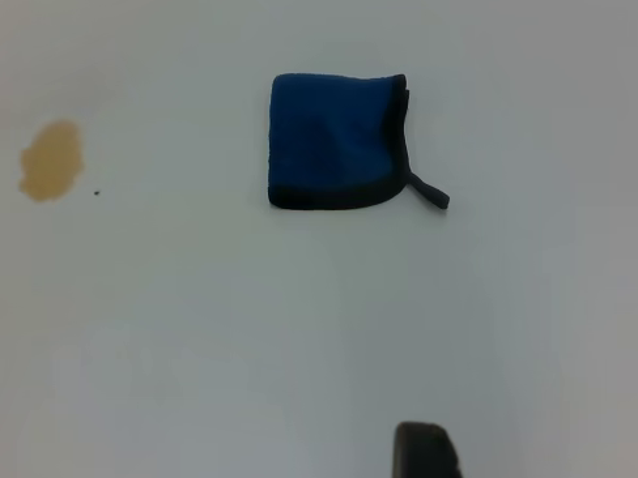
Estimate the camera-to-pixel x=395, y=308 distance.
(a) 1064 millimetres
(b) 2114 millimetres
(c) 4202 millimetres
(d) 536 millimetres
d
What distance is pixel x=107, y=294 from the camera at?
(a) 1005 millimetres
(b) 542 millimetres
b
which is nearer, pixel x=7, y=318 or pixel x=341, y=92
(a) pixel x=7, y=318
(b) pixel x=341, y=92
a
